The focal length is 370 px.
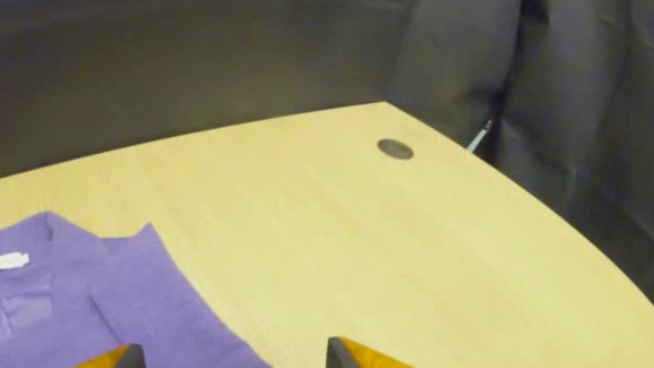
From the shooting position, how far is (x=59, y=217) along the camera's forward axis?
25.7 cm

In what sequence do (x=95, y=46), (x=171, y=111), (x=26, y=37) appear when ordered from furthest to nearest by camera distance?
(x=171, y=111) > (x=95, y=46) > (x=26, y=37)

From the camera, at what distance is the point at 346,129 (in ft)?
1.747

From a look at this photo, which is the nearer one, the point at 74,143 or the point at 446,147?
the point at 74,143

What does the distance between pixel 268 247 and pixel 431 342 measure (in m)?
0.164

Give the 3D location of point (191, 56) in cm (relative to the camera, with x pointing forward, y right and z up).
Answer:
(40.4, -15.9, 18.5)

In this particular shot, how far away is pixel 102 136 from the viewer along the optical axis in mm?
389

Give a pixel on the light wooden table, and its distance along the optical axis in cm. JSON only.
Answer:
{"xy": [414, 262], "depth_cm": 32.2}

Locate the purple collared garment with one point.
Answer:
(76, 328)

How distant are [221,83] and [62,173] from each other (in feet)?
0.801

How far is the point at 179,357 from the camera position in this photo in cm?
18.7

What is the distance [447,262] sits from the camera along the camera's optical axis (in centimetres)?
33.1

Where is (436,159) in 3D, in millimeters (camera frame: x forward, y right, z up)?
(507, 159, 41)

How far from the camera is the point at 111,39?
1.072ft

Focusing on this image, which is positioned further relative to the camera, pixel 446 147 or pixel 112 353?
pixel 446 147

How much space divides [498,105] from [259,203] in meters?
0.618

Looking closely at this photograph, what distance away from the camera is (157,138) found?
1.450ft

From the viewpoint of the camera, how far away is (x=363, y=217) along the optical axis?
0.363m

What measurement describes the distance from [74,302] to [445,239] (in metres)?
0.343
